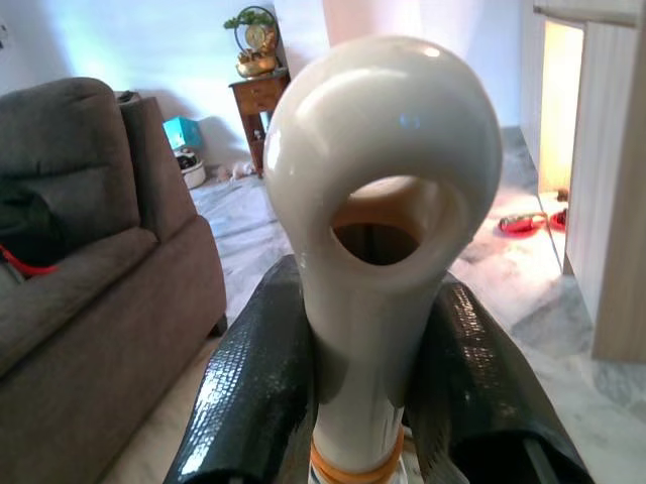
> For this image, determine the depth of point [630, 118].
It's 82.5cm away.
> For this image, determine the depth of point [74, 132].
It's 99.5cm away.
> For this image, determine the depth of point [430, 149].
It's 6.3cm away.
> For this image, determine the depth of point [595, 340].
It's 104.4cm away.
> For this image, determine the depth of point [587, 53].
It's 108.8cm away.
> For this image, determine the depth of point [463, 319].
It's 7.0cm away.
